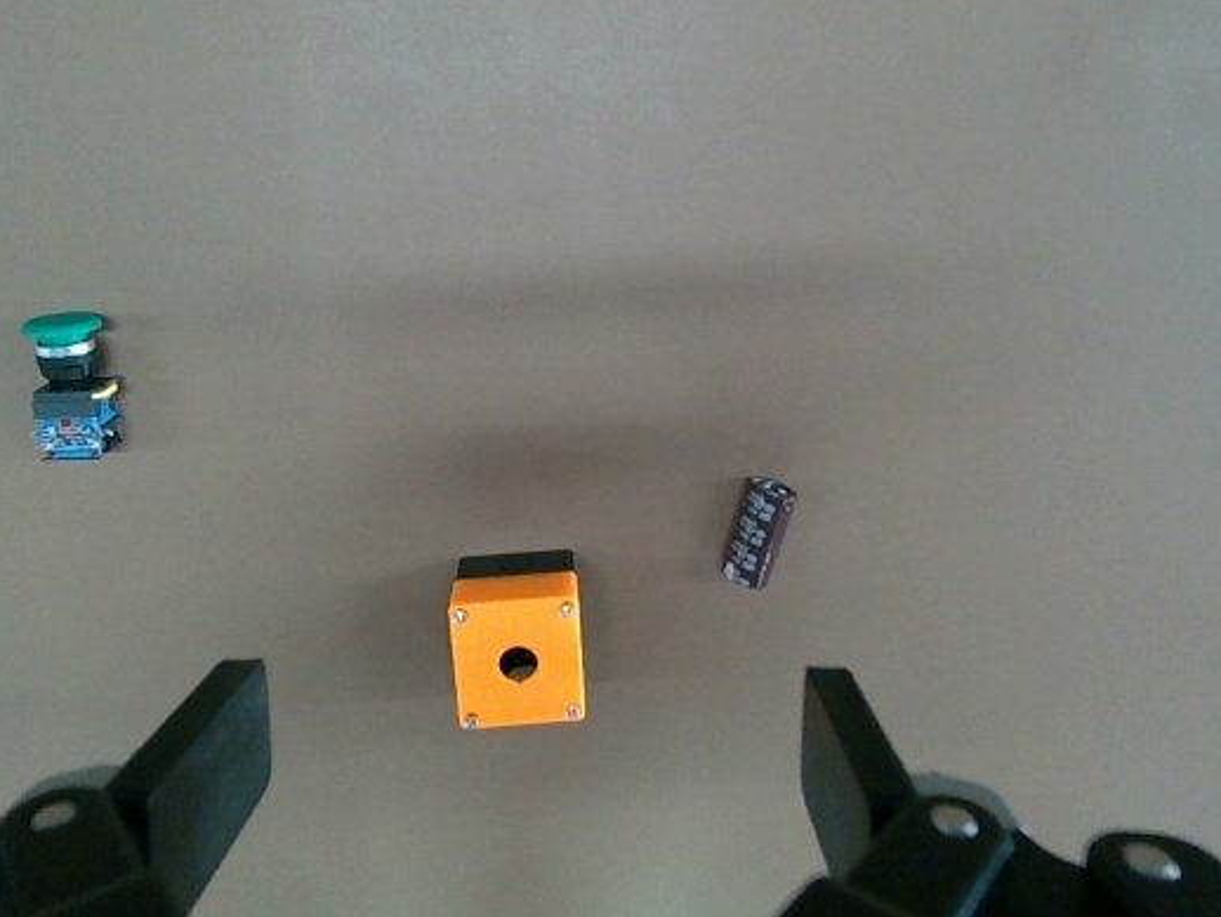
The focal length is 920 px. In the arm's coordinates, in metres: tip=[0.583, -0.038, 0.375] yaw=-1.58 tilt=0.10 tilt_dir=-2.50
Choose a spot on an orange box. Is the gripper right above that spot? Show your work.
Orange box: pixel (517, 611)
Spot straight below the gripper: (539, 334)
Offset right in the image ≈ -0.017 m
Offset up in the image ≈ -0.145 m
Image right, in the arm's axes = (cos(yaw), sin(yaw)) = (cos(-1.58), sin(-1.58)) = (-0.009, -1.000)
Image up, in the arm's axes = (-sin(yaw), cos(yaw)) = (1.000, -0.009)
Move = offset right × image right + offset up × image up = -0.017 × (-0.009, -1.000) + (-0.145) × (1.000, -0.009) = (-0.145, 0.018) m
Goal = tip + move = (0.583, -0.038) + (-0.145, 0.018) = (0.438, -0.020) m
Length of the move = √((-0.145)² + 0.018²) = 0.146 m
Lined up (within 0.02 m)? 0.146 ≥ 0.02, so no
